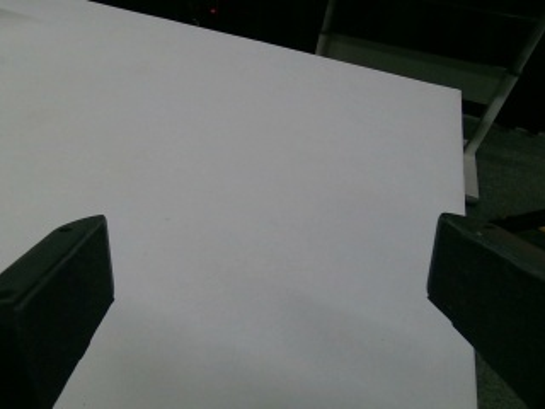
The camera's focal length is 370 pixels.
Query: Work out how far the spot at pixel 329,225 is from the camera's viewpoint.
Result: ~8.7 in
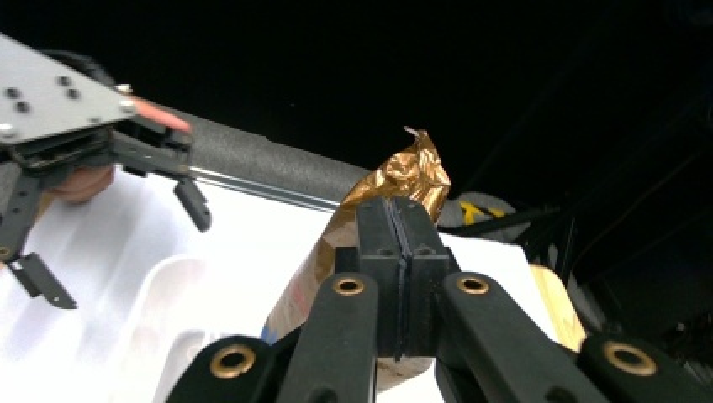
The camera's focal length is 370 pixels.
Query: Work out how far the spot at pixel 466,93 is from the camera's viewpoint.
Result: ~41.4 in
